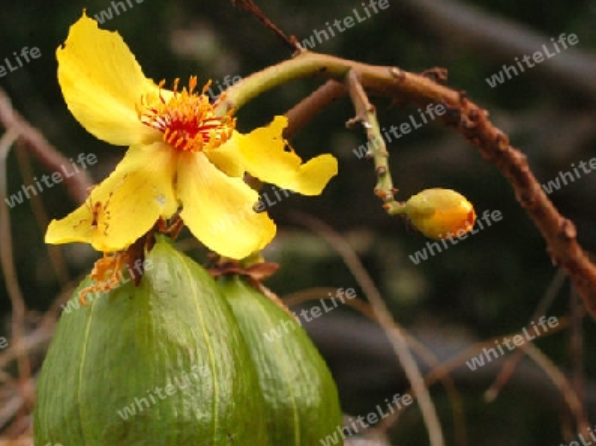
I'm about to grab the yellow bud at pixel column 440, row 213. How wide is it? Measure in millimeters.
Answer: 12 mm
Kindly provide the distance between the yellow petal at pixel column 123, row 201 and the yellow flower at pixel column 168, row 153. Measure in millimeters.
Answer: 32 mm
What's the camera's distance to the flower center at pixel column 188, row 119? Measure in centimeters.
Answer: 42.6 cm
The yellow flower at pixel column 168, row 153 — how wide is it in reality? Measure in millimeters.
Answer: 65 mm
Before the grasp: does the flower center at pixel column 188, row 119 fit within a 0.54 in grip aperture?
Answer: no
